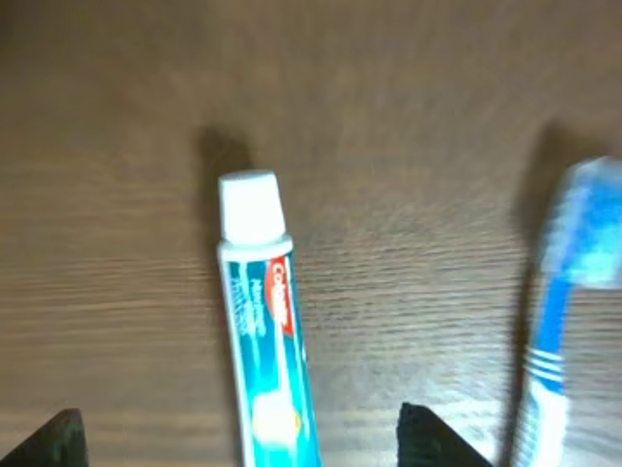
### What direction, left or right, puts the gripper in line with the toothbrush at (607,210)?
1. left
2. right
2

